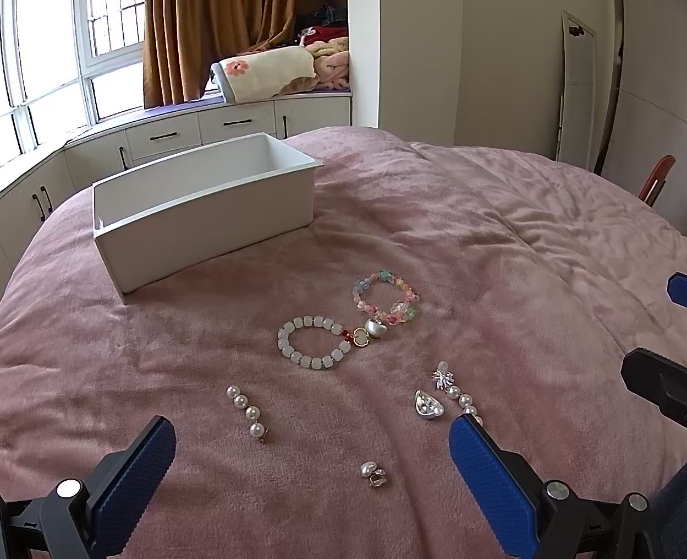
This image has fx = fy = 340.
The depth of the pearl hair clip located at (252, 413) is 24.7cm.
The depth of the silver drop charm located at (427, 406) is 25.4cm.
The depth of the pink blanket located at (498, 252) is 37.4cm.
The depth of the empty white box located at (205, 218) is 36.8cm.
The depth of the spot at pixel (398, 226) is 43.3cm.
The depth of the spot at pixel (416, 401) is 25.9cm.
